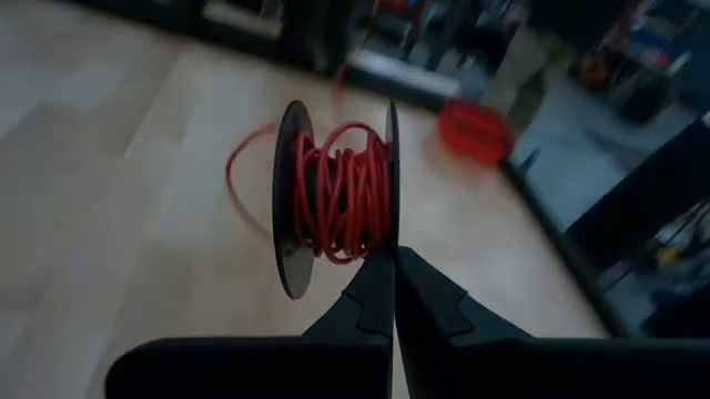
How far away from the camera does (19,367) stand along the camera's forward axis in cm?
19.3

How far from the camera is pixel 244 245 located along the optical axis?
304mm

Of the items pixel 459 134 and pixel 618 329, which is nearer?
pixel 618 329

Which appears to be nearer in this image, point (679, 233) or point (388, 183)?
point (388, 183)

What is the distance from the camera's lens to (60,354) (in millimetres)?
203

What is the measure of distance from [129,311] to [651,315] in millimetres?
2269

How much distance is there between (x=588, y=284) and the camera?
43.9 cm

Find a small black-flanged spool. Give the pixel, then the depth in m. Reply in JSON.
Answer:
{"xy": [333, 200], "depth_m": 0.109}

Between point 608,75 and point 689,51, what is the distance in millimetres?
792

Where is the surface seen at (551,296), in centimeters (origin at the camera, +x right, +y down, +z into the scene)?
(22.2, 11.0, 41.0)

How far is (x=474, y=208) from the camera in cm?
48.1

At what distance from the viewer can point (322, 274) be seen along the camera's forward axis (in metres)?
0.312

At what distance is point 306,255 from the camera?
126mm

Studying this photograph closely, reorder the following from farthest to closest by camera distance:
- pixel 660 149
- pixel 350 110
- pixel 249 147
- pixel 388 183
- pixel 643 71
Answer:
1. pixel 643 71
2. pixel 660 149
3. pixel 350 110
4. pixel 249 147
5. pixel 388 183

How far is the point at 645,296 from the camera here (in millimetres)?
1873

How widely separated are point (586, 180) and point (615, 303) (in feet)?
9.350

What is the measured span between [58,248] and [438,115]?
1.874 ft

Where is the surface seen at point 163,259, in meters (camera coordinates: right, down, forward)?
(-0.145, 0.044, 0.267)
